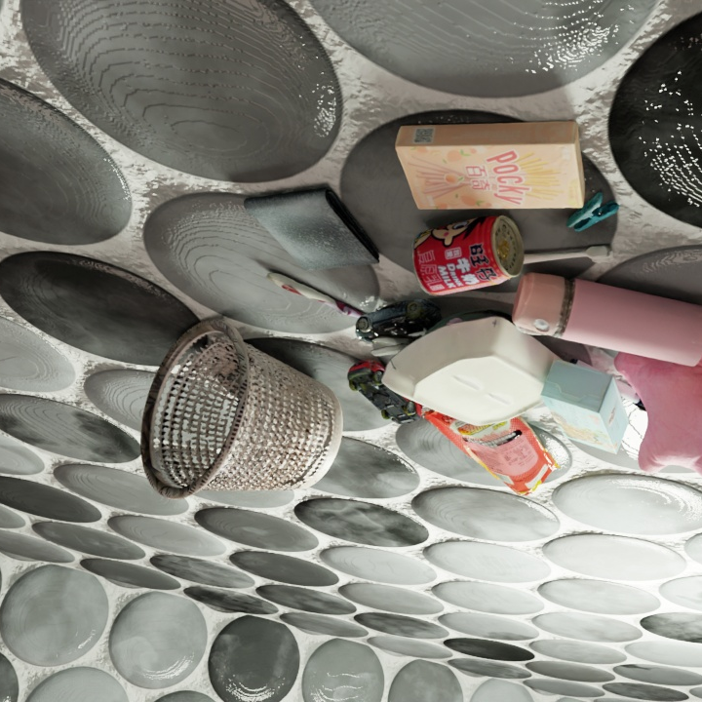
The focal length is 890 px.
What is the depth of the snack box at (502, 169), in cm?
78.8
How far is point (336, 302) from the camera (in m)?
1.040
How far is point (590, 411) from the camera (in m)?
1.065
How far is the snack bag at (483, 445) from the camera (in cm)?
125.3
